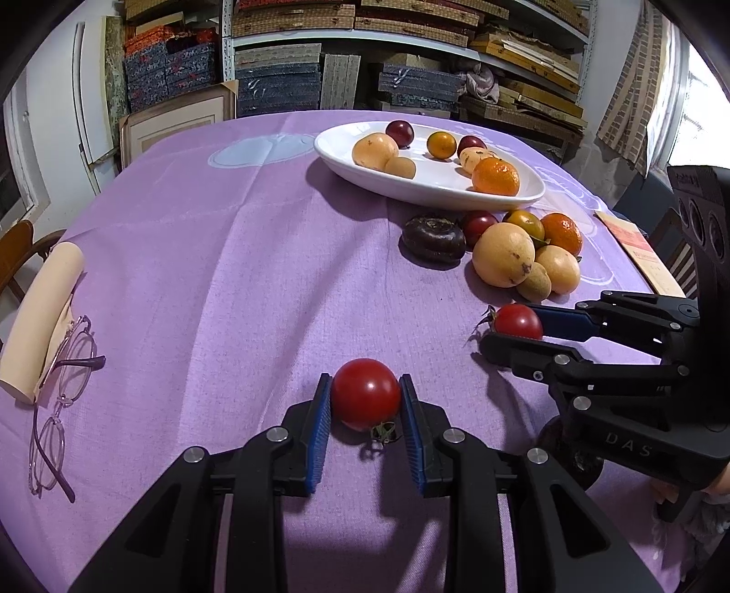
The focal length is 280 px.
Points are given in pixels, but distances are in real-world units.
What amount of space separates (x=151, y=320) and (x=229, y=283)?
0.060 m

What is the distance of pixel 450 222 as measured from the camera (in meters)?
0.194

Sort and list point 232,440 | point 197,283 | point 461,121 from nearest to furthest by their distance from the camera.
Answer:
1. point 232,440
2. point 197,283
3. point 461,121

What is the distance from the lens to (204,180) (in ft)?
0.890

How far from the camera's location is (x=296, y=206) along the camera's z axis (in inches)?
9.08

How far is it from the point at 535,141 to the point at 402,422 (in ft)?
5.584

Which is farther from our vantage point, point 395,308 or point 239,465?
point 395,308

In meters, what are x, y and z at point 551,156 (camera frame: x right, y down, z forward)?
(1.085, -0.904, 1.198)

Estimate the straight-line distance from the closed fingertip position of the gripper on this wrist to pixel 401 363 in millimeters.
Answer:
23

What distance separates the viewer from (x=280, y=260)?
185 millimetres

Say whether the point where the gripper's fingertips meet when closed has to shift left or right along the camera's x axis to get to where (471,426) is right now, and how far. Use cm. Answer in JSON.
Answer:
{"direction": "right", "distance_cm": 5.2}

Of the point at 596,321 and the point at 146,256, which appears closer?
the point at 596,321

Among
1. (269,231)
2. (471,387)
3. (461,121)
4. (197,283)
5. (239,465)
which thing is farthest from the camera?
(461,121)

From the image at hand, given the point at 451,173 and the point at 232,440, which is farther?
the point at 451,173

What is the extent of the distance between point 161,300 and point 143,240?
0.100 meters

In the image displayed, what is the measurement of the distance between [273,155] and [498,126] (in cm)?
133.2

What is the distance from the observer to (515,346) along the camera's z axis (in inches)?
4.82

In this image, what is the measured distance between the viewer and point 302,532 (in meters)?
0.086

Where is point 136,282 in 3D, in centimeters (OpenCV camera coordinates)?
(-17.7, -2.2, 16.2)

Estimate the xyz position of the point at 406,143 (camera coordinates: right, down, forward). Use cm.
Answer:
(5.3, -22.3, 32.3)

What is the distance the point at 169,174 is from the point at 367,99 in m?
1.275

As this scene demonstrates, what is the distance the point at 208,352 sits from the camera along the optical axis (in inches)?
5.31

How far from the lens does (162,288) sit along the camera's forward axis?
0.161 metres

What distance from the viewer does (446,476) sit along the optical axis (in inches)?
2.51

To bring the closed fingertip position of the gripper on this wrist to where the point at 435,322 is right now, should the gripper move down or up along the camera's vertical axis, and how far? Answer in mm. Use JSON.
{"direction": "up", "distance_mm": 28}

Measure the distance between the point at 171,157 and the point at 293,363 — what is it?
47.0cm

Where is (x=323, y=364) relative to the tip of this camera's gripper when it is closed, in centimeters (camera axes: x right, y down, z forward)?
(-2.1, -0.8, 0.8)
